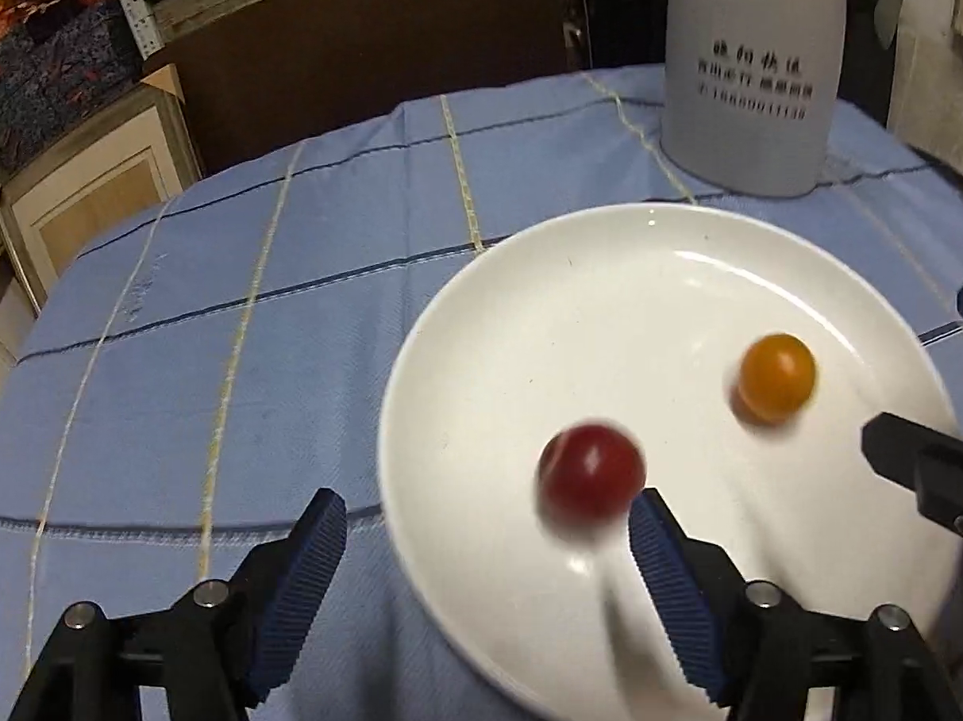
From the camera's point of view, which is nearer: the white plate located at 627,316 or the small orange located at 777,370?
small orange

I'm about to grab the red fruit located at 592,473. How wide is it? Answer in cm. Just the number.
3.6

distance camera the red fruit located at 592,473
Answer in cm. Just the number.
15.2

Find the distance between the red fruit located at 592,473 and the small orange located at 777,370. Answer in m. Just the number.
0.090

